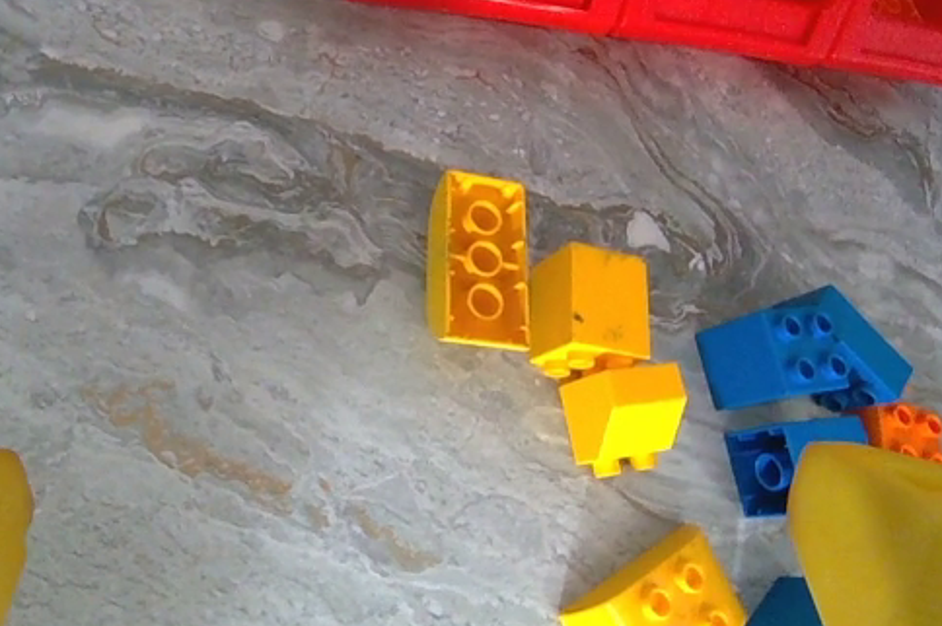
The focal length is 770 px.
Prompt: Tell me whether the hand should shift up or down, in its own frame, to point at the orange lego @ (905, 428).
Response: Move down.

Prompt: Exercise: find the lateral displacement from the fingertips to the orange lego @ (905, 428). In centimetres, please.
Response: Maybe 20.6 centimetres right.

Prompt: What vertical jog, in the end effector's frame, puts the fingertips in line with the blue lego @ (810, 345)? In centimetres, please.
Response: In gripper coordinates, the vertical correction needed to align with the blue lego @ (810, 345) is 9.9 centimetres down.

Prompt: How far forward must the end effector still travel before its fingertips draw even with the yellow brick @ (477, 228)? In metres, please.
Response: The yellow brick @ (477, 228) is 0.177 metres ahead.

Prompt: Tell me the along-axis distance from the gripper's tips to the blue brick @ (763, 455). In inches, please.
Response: 5.9 inches forward.

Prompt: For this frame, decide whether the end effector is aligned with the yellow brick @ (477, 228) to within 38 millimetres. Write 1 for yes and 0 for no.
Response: 0

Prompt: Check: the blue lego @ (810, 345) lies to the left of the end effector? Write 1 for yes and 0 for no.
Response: 0

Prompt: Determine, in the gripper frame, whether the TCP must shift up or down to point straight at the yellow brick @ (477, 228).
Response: Shift down.

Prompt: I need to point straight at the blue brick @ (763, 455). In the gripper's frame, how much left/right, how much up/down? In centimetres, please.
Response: Move the gripper 13.6 centimetres right and 13.7 centimetres down.

